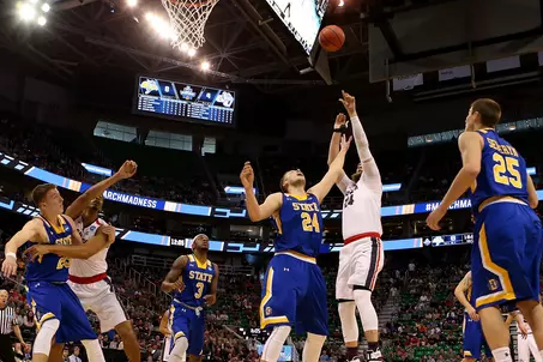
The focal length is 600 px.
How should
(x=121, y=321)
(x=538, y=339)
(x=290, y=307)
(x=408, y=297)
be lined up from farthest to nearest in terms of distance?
(x=408, y=297) > (x=121, y=321) > (x=290, y=307) > (x=538, y=339)

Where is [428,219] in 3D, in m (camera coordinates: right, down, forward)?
(1.10, 0.27, 4.17)

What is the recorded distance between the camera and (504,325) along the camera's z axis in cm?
387

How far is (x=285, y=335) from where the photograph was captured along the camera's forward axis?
4.71 metres

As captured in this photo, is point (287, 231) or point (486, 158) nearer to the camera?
point (486, 158)

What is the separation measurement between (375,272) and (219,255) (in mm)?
30293

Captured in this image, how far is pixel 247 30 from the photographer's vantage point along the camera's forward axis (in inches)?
1014

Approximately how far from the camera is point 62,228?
18.2 feet

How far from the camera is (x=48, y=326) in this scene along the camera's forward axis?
5.19 meters

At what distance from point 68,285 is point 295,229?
7.54ft

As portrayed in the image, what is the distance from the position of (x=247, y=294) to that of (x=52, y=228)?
2776 centimetres

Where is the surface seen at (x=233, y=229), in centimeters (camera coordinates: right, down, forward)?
(-233, 295, 3618)

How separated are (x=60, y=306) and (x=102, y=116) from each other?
3009 centimetres

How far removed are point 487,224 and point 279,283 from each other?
174cm

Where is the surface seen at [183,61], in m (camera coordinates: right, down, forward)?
(-4.12, -5.61, 28.17)

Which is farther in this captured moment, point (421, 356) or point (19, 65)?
point (19, 65)

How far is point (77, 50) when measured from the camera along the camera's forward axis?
1092 inches

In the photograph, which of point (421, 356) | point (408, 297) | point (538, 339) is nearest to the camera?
point (538, 339)

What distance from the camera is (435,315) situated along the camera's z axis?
2762cm

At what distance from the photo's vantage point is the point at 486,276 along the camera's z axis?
3.84 metres

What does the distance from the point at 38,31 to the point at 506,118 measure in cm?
2453

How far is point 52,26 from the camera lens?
25024 mm

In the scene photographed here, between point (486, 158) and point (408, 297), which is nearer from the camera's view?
point (486, 158)
